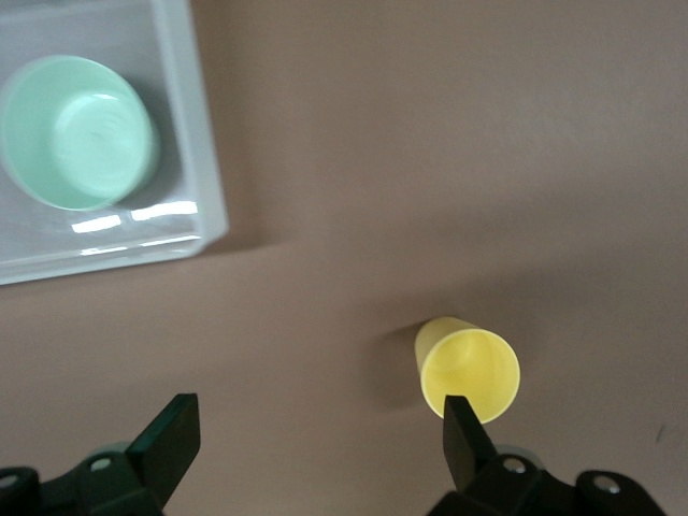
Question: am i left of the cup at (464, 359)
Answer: yep

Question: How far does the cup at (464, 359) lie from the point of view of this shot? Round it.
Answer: Somewhere near 39 centimetres.

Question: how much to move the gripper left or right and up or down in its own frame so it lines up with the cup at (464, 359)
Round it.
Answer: It's 12 centimetres right and 5 centimetres down in the gripper's frame.

